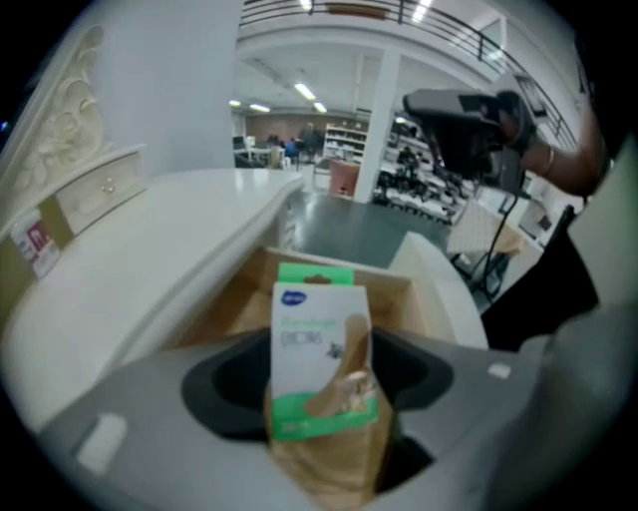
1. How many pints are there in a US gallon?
There are 8 pints in a US gallon.
2. Report the depth value at the box near (314,349). Tell me briefly.
Somewhere near 8.0 cm.
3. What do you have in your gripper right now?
I'm holding a white and green package with a picture of a bandage on it.
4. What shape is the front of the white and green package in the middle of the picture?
Roughly rectangular
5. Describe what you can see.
A white and green bandage package is held in front of an open drawer in a curvy white piece of furniture, with a large, brightly lit workspace and part of a person in the background.
